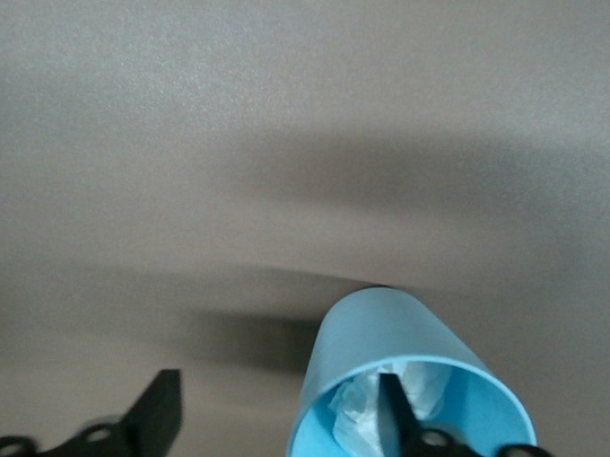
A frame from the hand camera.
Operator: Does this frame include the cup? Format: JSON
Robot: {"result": true}
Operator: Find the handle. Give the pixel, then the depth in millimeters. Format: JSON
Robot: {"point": null, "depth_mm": null}
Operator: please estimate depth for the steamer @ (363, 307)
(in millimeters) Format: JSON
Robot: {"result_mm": null}
